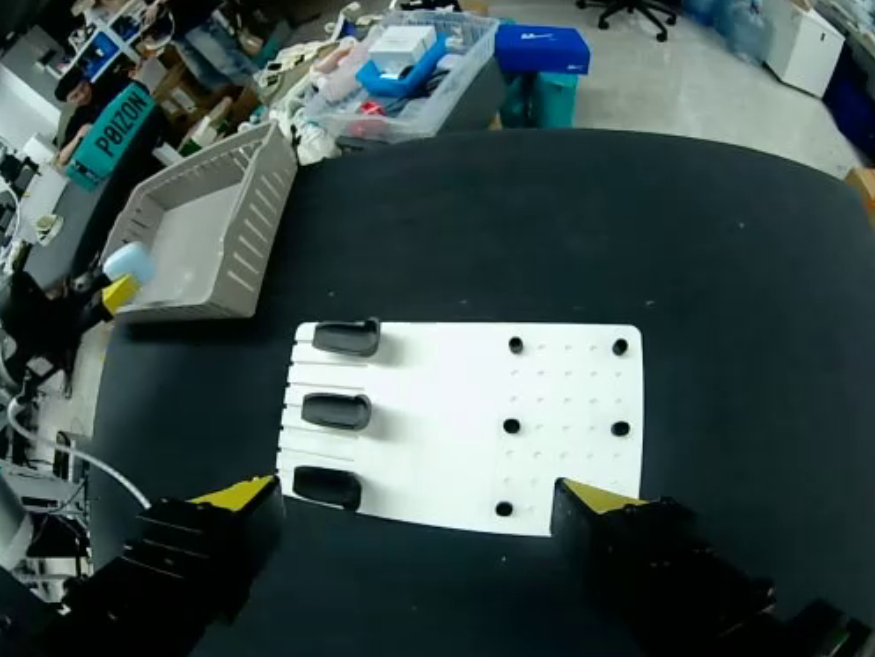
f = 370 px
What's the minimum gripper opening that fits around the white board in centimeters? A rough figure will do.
16
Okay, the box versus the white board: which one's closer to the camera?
white board
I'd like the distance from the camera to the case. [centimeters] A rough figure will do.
27
